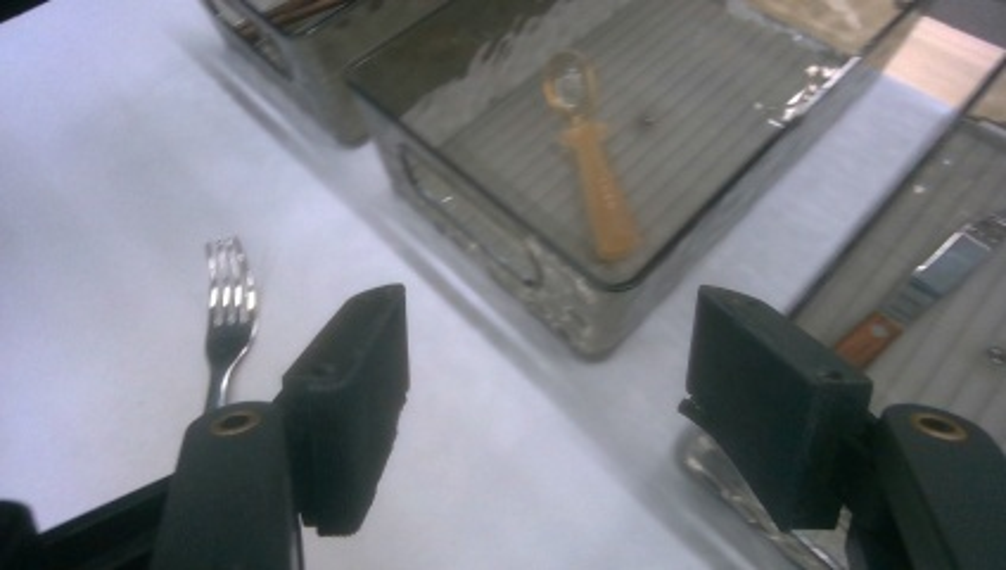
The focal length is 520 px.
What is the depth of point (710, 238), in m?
0.224
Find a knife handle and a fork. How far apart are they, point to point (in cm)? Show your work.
Knife handle: pixel (874, 333), depth: about 21.8 cm
Fork: pixel (231, 283), depth: about 26.3 cm
Offset across the image: about 29.8 cm
Depth offset = 26.3 - 21.8 = 4.5 cm
Straight-line distance = sqrt(offset across the image^2 + depth offset^2) = sqrt(29.8^2 + 4.5^2) = 30.1 cm
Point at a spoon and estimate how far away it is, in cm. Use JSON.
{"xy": [570, 79], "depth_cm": 30.8}
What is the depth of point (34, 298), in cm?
26.7
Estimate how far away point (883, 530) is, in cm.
6.2
